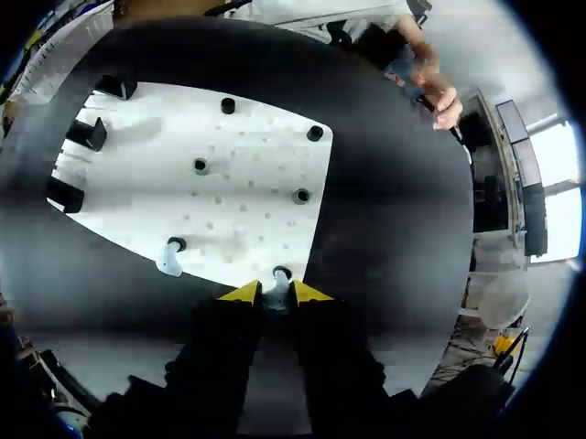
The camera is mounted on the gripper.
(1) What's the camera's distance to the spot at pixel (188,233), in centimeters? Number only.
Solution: 13
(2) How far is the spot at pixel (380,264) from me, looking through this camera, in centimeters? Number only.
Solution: 18
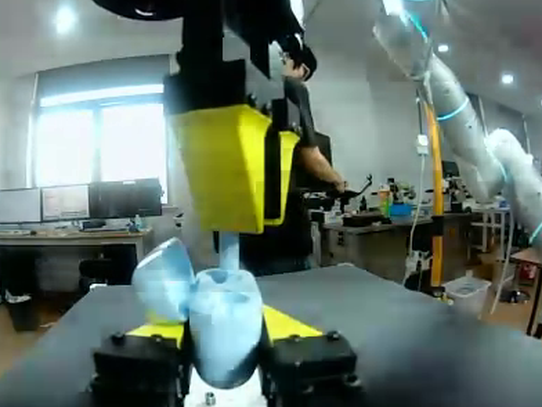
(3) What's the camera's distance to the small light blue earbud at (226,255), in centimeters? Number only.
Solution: 10
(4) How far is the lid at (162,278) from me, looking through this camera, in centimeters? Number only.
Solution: 9
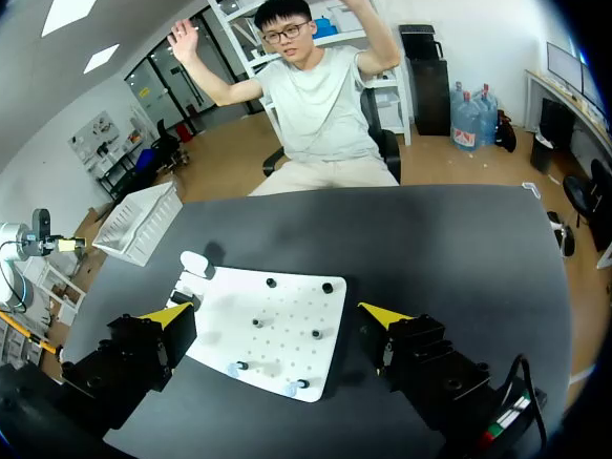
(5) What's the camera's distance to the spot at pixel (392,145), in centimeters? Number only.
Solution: 79
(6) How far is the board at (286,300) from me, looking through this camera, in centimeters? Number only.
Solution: 28
